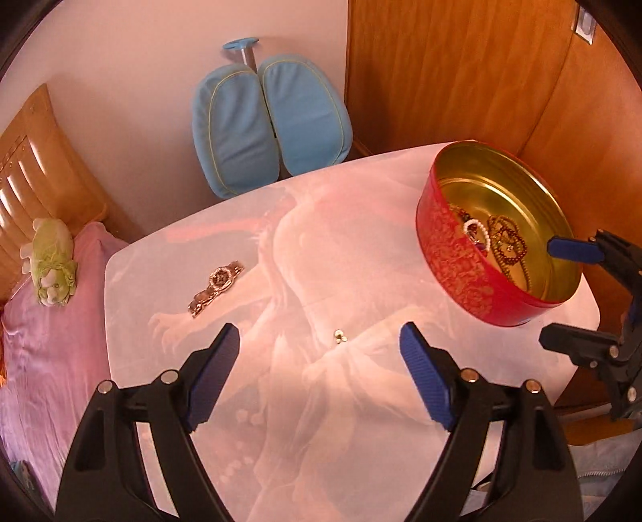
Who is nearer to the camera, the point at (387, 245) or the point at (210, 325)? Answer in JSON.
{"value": "point at (210, 325)"}
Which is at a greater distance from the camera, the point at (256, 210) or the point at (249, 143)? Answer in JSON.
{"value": "point at (249, 143)"}
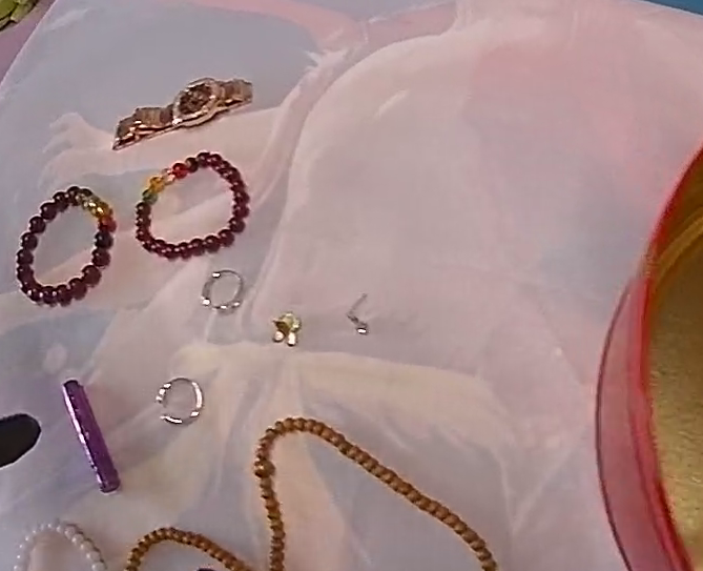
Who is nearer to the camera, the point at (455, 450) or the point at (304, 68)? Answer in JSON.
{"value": "point at (455, 450)"}
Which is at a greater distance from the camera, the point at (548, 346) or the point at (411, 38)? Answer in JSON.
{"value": "point at (411, 38)"}
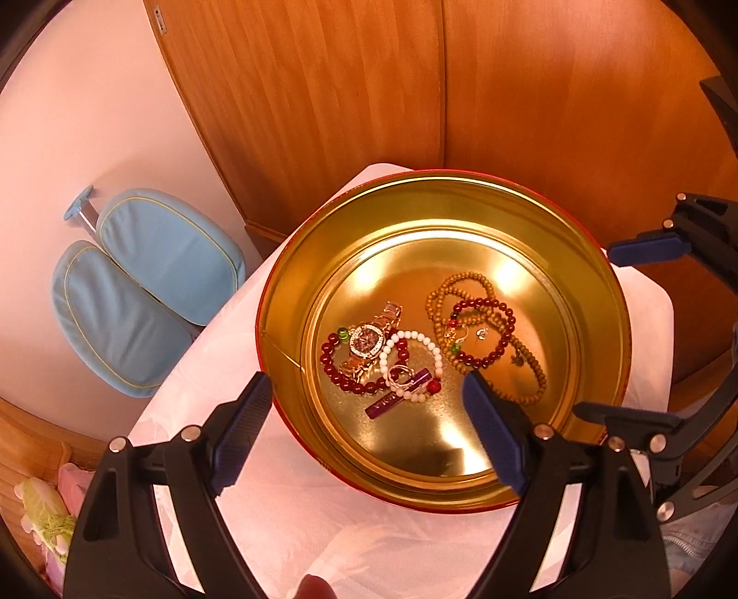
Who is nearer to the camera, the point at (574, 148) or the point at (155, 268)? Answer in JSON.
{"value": "point at (574, 148)"}
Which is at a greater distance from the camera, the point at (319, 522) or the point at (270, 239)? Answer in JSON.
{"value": "point at (270, 239)"}
